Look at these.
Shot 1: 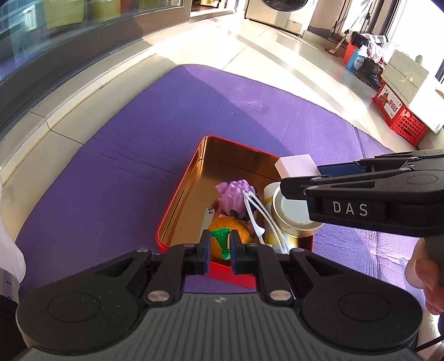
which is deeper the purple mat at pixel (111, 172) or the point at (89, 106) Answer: The point at (89, 106) is the farther one.
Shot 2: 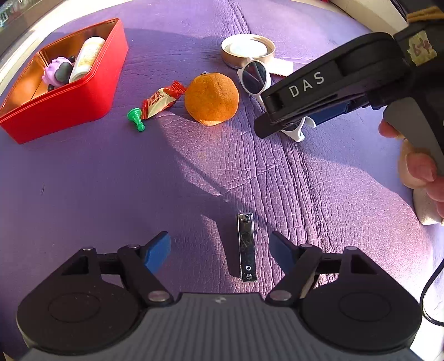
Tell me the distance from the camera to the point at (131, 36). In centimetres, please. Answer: I'd say 29.6 cm.
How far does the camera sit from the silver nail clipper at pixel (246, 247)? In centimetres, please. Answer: 15.9 cm or so.
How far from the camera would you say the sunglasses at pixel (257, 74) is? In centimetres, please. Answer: Roughly 21.6 cm.
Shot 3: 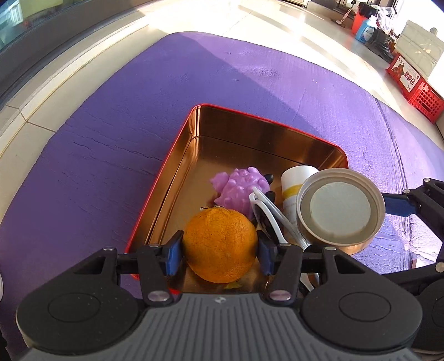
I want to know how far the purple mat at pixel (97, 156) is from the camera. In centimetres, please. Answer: Estimated at 23.7 cm.
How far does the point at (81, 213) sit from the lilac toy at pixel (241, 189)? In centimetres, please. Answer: approx 18.0 cm
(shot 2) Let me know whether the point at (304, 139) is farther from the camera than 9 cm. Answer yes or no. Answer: Yes.
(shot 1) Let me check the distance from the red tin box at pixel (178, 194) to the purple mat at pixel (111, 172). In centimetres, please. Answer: I get 14.6 cm.
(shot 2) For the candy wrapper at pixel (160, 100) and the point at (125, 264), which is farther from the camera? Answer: I think the candy wrapper at pixel (160, 100).
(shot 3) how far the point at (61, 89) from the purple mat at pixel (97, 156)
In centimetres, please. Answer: I'd say 28.7 cm.
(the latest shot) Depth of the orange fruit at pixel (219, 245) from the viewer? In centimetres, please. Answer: 11.5 cm from the camera.
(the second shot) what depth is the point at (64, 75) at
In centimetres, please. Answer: About 20.4 cm.
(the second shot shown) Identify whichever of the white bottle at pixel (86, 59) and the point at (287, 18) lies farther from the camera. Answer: The point at (287, 18), by depth.
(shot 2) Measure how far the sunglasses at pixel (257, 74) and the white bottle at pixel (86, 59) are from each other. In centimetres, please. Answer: Around 21.6 cm, point to point.
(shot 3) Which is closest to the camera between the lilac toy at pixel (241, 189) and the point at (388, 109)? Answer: It looks like the lilac toy at pixel (241, 189) is nearer.
